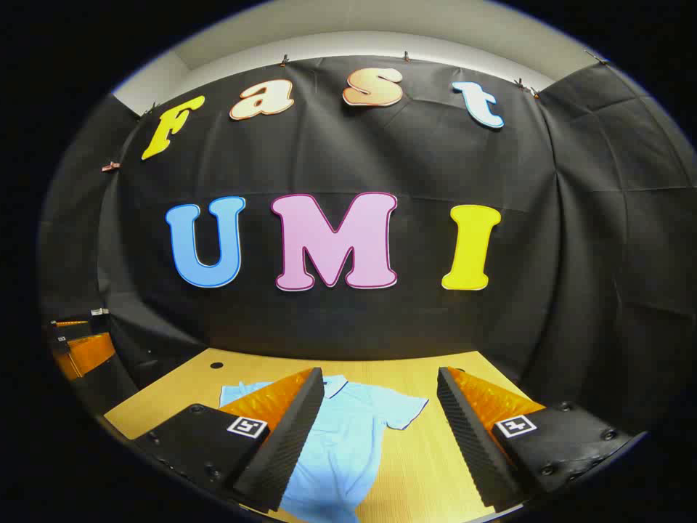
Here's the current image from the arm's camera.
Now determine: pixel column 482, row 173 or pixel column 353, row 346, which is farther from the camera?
Pixel column 353, row 346.
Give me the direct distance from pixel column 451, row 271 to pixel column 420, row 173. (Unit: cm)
Roughly 33.5 cm.
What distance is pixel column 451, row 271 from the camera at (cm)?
Roughly 63.8 cm.
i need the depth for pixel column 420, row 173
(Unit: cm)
Roughly 58.2 cm.
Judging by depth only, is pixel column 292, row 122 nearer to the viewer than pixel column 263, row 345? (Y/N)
Y.
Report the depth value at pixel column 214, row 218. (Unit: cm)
Roughly 62.9 cm.
